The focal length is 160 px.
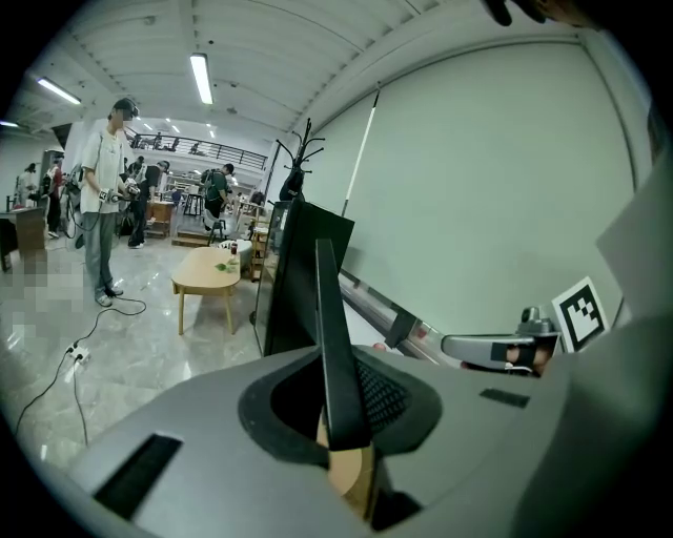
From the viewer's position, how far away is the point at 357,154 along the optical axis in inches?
50.61

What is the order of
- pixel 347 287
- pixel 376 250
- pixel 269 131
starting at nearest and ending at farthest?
pixel 376 250 → pixel 347 287 → pixel 269 131

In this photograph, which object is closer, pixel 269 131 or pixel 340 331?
pixel 340 331

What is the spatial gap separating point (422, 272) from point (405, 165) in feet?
2.28

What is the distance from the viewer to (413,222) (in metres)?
0.82

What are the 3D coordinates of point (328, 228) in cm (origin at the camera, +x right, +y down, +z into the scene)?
(-4.6, -22.0, 84.2)

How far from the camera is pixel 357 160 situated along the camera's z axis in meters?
1.28

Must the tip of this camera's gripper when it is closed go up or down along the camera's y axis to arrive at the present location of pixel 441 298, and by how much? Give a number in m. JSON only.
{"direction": "down", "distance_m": 0.088}

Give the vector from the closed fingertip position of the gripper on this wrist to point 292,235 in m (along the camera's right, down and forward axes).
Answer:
(-0.222, -0.216, 0.638)

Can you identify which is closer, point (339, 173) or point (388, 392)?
point (388, 392)

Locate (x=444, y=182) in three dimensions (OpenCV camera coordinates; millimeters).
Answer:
(556, -453, 676)

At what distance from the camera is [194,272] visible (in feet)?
3.03

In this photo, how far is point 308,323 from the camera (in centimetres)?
101.3

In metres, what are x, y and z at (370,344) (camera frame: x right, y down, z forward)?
(0.210, 0.471, 0.935)

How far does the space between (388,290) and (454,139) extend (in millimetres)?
957

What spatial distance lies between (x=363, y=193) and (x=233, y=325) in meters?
1.53

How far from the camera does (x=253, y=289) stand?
1.84 m

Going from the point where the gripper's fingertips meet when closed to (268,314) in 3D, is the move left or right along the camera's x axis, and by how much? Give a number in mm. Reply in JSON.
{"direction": "left", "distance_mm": 394}

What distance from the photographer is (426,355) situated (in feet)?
2.73

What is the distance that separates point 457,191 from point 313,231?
75.2cm

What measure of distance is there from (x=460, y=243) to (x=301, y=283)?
823 millimetres

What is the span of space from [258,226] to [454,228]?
8.240 ft

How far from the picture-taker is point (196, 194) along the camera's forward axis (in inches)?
143.81

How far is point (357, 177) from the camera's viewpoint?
125.6 cm

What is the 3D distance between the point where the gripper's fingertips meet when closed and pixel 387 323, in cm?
108.3

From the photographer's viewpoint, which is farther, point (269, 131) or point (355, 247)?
point (269, 131)

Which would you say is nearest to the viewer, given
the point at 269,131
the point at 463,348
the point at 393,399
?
the point at 393,399
